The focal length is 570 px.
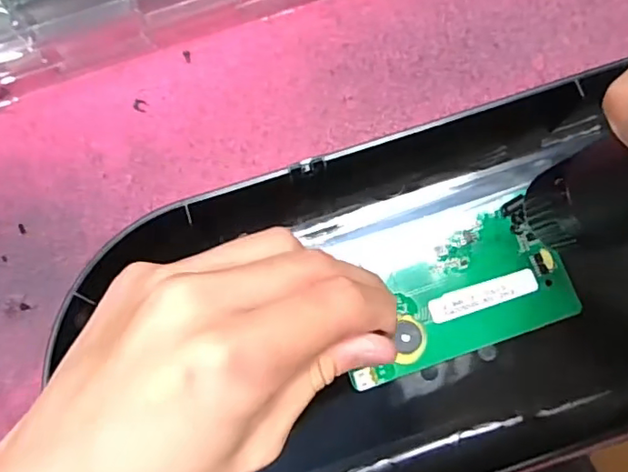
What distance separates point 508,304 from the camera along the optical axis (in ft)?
0.834

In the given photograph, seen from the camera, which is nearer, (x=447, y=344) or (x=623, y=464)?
(x=447, y=344)

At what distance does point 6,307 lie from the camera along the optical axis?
10.54 inches

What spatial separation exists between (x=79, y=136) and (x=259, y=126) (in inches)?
3.57

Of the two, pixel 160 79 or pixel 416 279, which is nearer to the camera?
pixel 416 279

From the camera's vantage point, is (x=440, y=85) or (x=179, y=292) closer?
(x=179, y=292)

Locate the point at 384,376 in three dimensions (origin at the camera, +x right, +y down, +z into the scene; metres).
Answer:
(0.031, 0.061, 0.250)

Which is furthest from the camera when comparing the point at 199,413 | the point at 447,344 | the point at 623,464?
the point at 623,464

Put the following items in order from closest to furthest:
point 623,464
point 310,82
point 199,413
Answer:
point 199,413 → point 310,82 → point 623,464

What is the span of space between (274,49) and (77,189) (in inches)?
4.79

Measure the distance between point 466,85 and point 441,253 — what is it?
3.56 inches

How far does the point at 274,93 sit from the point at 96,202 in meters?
0.104

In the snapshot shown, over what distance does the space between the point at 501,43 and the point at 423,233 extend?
11.2 centimetres

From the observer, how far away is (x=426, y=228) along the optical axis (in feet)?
0.872

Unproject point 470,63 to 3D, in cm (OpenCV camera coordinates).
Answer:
(8.1, -8.9, 28.9)

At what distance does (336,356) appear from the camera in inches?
7.48

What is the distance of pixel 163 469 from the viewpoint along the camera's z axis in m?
0.158

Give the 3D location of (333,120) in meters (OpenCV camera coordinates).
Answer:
(0.010, -0.058, 0.283)

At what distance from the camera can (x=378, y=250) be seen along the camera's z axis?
0.863 ft

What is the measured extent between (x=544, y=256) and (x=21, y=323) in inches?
9.59

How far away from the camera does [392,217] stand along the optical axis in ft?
0.875

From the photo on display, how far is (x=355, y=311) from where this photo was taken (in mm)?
175

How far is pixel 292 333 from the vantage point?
0.530ft
